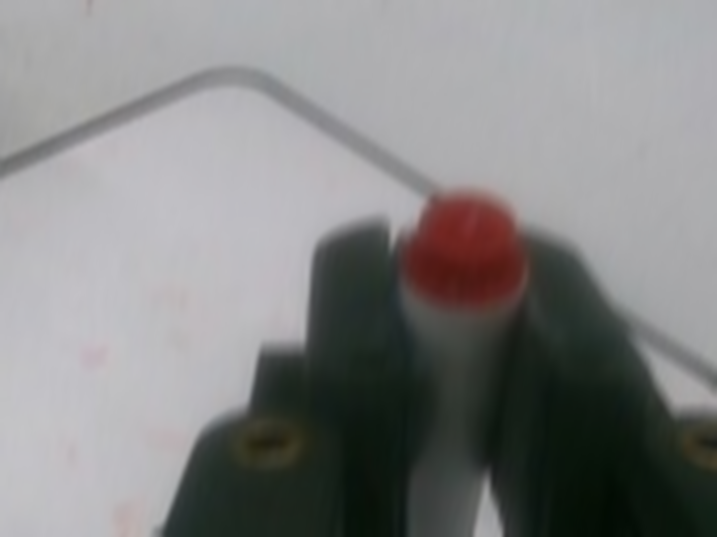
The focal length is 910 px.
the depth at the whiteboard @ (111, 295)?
Approximately 235 millimeters.

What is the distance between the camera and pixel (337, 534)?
I'd estimate 62 millimeters.

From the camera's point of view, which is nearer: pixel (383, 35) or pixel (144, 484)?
Going with pixel (144, 484).

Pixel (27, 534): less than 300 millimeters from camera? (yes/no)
Yes.

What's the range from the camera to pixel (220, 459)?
The camera is 68 millimeters from pixel (220, 459).

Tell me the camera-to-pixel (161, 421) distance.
Its depth is about 207 millimeters.

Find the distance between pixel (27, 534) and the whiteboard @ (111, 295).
Estimated: 69 millimeters.

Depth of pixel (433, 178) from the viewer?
It's 279 millimeters away.

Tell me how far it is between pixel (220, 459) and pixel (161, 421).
They're about 144 millimeters apart.

